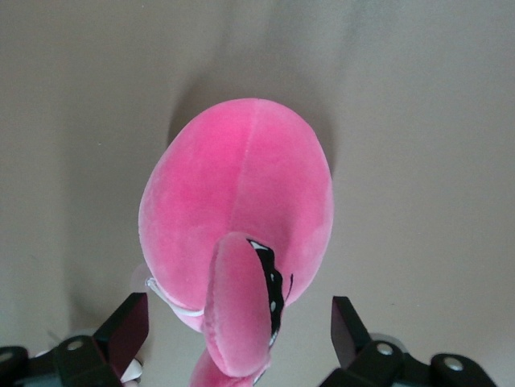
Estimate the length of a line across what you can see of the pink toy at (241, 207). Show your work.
True size ≈ 15.9 cm
Endpoints: (184, 322), (290, 110)
Apparent size = √((290 - 184)² + (322 - 110)²) = 237 px
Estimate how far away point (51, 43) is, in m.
0.28
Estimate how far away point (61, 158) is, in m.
0.32
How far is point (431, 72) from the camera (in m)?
0.25
